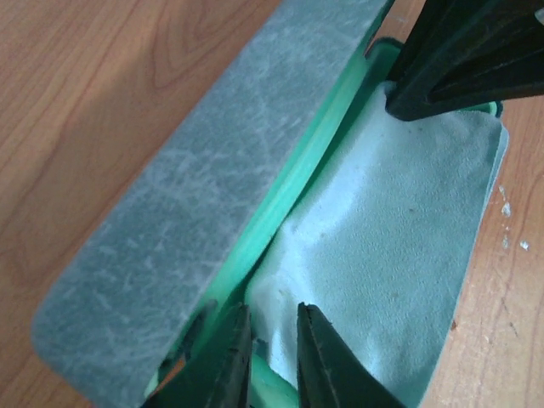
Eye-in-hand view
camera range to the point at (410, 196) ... 14 cm.
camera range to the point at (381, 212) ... 13 cm.
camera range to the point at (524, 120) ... 17 cm.
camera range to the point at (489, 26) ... 10 cm.
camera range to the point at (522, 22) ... 12 cm.
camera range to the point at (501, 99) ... 13 cm.
